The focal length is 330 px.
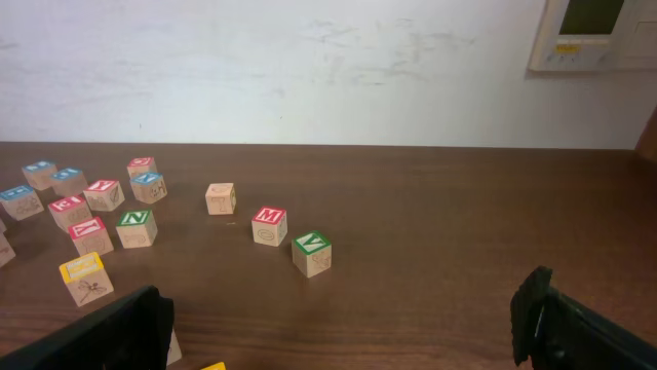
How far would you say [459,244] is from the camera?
14.91 inches

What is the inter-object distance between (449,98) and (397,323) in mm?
422

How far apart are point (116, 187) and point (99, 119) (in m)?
0.247

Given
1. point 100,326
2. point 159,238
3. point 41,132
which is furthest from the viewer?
point 41,132

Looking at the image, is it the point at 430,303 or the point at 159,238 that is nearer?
the point at 430,303

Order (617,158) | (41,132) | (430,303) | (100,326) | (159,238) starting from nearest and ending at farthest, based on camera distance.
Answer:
(100,326) < (430,303) < (159,238) < (617,158) < (41,132)

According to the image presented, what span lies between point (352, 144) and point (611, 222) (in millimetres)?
392

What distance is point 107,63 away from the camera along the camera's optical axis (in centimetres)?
55.8

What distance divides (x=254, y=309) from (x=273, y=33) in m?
0.425

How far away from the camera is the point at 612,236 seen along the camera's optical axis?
39.3 cm

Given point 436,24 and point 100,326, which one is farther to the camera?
point 436,24

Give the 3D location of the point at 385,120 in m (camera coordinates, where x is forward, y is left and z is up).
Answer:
(0.598, -0.107, 0.114)

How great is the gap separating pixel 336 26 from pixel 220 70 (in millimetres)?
206

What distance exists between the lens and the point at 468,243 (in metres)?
0.381

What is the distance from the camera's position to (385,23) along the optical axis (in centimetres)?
52.1

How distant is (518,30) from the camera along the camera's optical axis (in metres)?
0.520

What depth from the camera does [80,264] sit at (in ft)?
0.995

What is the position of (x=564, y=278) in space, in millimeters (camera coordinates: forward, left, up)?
(335, -242, -95)

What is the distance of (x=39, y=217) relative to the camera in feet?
1.384

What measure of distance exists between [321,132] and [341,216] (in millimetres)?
233

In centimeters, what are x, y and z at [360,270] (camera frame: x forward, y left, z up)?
(34.1, -3.6, -8.8)

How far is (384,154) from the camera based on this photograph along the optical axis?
586 mm

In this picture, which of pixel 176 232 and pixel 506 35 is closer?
pixel 176 232
